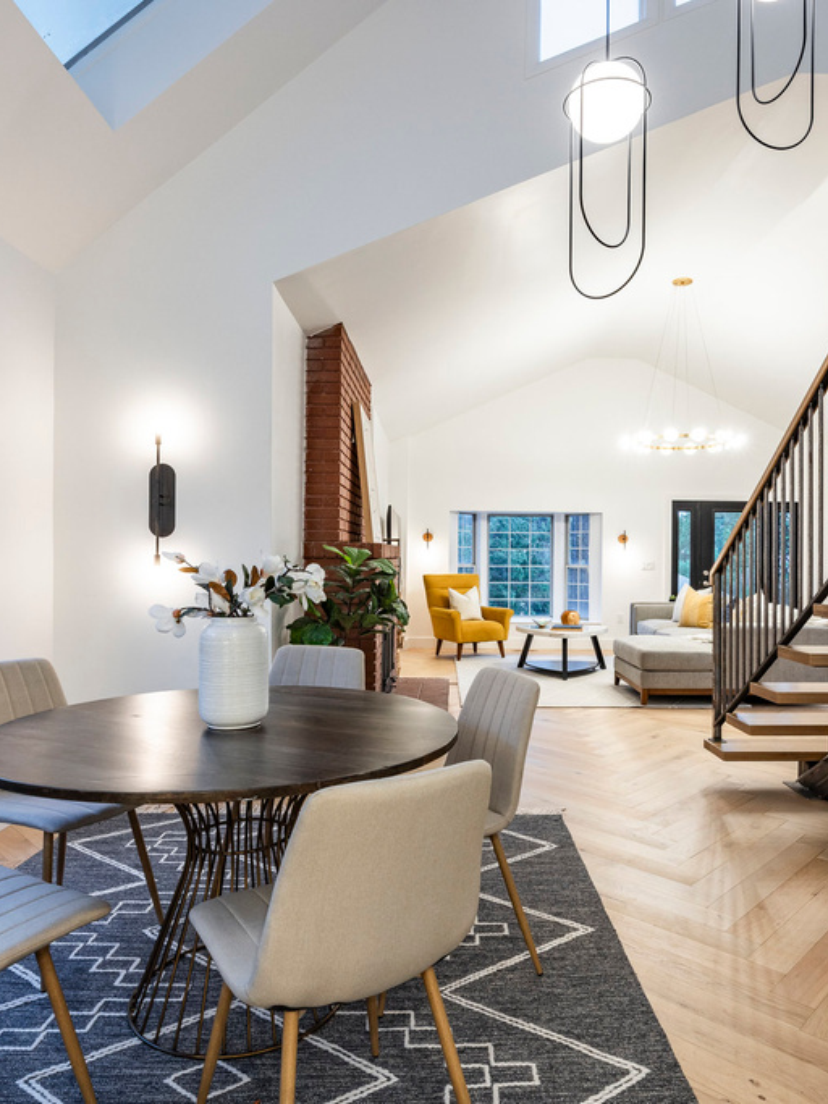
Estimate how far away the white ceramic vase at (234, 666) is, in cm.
198.3
